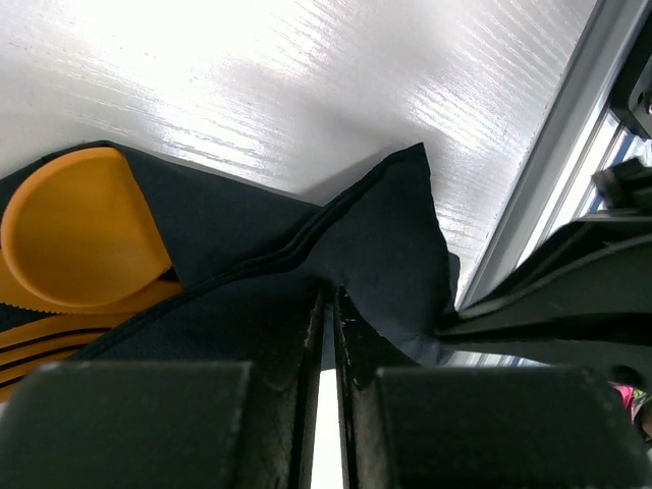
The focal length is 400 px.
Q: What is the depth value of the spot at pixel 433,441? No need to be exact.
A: 3 centimetres
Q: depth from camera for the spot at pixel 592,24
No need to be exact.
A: 20 centimetres
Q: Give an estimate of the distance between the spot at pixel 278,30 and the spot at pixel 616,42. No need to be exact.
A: 20 centimetres
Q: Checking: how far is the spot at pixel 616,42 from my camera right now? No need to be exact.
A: 21 centimetres
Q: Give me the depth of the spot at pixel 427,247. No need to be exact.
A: 17 centimetres
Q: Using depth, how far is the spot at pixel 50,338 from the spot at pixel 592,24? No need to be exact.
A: 26 centimetres
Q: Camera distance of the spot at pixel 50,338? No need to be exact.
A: 11 centimetres
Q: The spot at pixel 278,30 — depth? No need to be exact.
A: 11 centimetres
